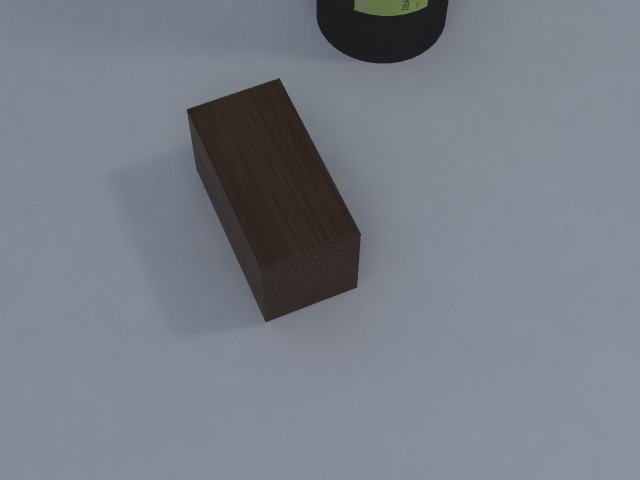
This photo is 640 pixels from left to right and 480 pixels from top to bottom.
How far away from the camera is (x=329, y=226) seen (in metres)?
0.519

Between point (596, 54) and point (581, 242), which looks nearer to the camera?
point (581, 242)

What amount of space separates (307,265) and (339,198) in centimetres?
3.5

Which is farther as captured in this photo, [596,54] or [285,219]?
[596,54]

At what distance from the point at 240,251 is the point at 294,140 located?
0.198 feet

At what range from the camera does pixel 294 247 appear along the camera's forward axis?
20.22 inches

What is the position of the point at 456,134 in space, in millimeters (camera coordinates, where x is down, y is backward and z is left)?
(-58, -614, -74)

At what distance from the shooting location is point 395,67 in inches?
25.09

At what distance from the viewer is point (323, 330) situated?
554 millimetres

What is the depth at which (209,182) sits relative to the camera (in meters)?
0.569

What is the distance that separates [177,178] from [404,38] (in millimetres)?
148

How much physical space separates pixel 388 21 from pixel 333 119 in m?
0.061

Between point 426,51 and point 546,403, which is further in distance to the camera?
point 426,51

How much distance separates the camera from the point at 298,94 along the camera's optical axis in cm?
62.7

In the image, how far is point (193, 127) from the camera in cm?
55.4

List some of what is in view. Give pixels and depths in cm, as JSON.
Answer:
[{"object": "block", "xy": [274, 199], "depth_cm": 52.7}]

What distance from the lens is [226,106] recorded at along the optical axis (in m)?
0.554

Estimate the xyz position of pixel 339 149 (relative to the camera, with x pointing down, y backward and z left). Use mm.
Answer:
(-49, -609, -11)
